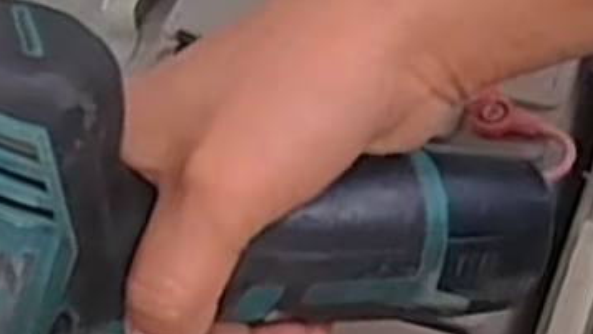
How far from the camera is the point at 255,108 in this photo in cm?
29.4

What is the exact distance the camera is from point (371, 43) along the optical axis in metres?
0.304

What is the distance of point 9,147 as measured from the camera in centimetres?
26.9

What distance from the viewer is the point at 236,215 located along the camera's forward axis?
0.295 meters

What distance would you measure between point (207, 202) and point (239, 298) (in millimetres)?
43

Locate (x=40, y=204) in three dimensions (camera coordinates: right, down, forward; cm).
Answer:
(-5.9, 0.9, 27.8)

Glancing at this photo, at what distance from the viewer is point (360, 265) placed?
0.328 metres

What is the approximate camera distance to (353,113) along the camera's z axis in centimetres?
30.6

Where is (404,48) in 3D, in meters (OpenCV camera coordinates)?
(0.028, -0.030, 0.311)

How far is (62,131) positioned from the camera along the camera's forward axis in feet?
0.889

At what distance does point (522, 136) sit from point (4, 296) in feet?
0.803

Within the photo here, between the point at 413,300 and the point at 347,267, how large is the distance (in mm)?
26

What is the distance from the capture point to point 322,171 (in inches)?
12.00

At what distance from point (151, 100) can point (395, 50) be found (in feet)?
0.212

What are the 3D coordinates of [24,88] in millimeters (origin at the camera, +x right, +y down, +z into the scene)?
(-59, -17, 264)

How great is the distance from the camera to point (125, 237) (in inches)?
12.03

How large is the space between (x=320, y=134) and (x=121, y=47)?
278 mm
